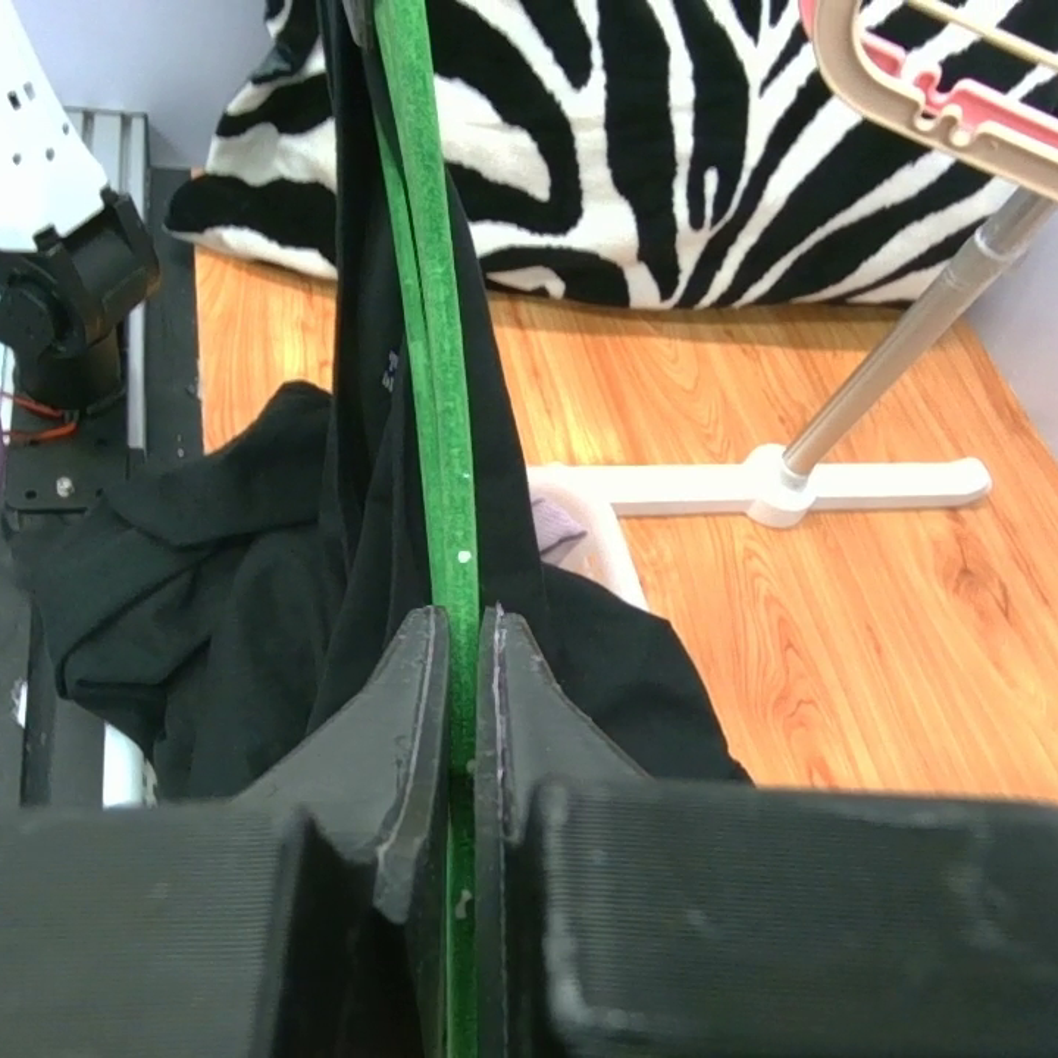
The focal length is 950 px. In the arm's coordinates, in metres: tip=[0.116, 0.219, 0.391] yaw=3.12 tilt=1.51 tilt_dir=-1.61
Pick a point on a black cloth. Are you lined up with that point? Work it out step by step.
Black cloth: pixel (228, 589)
Where the gripper would land, going straight down: (281, 1015)
Error right in the picture ≈ -0.048 m
Error up in the picture ≈ 0.141 m
Picture right, in the arm's axes = (cos(yaw), sin(yaw)) = (cos(3.12), sin(3.12)) = (-1.000, 0.022)
Picture up, in the arm's axes = (-sin(yaw), cos(yaw)) = (-0.022, -1.000)
Move = error right × picture right + error up × picture up = -0.048 × (-1.000, 0.022) + 0.141 × (-0.022, -1.000) = (0.045, -0.142) m
Target = tip + move = (0.116, 0.219) + (0.045, -0.142) = (0.161, 0.077) m
Distance to move = √(0.045² + (-0.142)²) = 0.149 m
Lined up (within 0.02 m)? 0.149 ≥ 0.02, so no
